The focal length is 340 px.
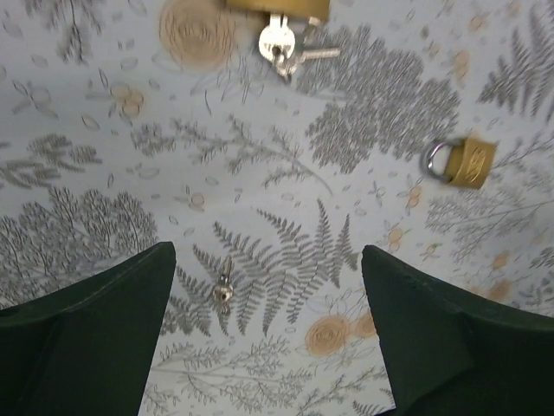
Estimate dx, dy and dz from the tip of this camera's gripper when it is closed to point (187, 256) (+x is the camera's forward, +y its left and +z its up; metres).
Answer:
(0.067, 0.052, -0.011)

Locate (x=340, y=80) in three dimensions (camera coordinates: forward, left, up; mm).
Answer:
(210, -44, 81)

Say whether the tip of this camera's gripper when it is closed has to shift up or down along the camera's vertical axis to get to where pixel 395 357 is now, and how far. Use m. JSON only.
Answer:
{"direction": "down", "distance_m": 0.030}

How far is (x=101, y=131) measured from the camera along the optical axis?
178 mm

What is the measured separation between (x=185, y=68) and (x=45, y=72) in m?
0.067

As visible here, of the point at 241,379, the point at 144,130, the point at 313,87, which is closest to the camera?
the point at 144,130

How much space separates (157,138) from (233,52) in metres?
0.063

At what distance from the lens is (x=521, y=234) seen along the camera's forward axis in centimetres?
31.4

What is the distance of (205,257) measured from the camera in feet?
0.726

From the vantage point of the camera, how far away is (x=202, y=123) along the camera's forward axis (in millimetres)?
193

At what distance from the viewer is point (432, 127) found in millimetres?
243

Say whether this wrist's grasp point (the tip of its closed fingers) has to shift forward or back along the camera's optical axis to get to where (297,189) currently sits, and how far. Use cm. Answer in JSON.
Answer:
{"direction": "forward", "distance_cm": 7.6}

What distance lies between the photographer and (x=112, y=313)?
92 millimetres

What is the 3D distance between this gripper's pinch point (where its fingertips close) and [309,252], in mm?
101

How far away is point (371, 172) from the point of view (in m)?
0.240

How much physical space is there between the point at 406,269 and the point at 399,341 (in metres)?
0.022

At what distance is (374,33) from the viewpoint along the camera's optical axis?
20.7cm

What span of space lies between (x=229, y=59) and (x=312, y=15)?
0.050 metres

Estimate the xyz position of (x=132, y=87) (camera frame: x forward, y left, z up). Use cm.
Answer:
(17.6, 7.2, 6.5)

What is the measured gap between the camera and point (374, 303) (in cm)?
13.2

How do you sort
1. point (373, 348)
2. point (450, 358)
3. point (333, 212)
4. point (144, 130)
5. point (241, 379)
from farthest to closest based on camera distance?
point (373, 348) → point (241, 379) → point (333, 212) → point (144, 130) → point (450, 358)

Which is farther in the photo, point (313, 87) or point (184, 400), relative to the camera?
point (184, 400)

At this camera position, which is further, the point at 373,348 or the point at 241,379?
the point at 373,348

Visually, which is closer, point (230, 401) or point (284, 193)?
point (284, 193)

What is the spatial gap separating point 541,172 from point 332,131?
0.698 ft

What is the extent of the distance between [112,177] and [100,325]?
120 mm

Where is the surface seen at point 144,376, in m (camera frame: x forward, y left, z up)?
(0.117, 0.044, -0.057)
